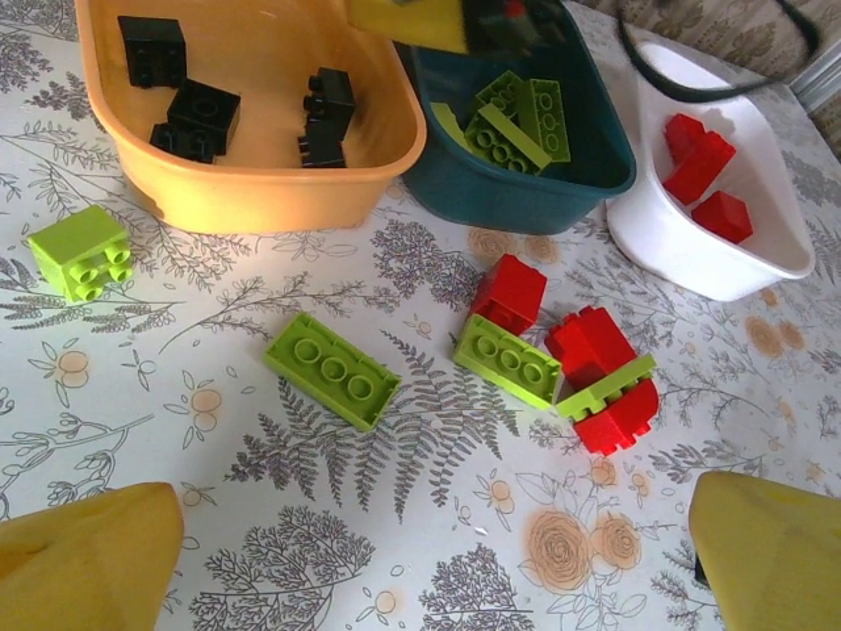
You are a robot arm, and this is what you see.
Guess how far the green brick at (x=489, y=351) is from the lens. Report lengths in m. Looks like 0.302 metres.
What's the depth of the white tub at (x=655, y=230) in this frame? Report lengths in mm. Somewhere near 371 millimetres.
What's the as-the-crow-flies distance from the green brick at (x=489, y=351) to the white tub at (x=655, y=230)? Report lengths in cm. I'd say 16.8 centimetres.
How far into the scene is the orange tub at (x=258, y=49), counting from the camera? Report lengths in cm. Maybe 35.4 centimetres.
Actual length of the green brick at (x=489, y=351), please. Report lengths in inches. Maybe 2.6 inches.
